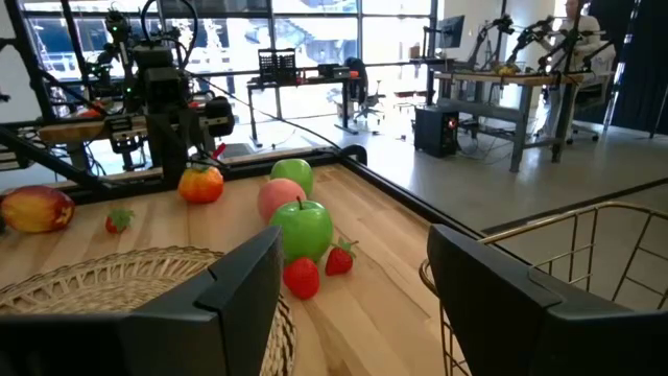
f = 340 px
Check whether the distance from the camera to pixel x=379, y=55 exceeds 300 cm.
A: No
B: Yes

B: Yes

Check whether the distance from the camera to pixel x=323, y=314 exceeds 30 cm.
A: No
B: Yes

B: Yes

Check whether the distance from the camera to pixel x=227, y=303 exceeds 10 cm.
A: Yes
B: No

B: No

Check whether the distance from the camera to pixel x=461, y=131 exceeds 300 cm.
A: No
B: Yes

B: Yes

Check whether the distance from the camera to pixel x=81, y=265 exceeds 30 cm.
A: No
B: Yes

B: Yes

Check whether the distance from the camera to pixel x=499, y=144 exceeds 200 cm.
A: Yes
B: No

A: Yes

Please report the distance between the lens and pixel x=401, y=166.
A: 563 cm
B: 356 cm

B: 356 cm

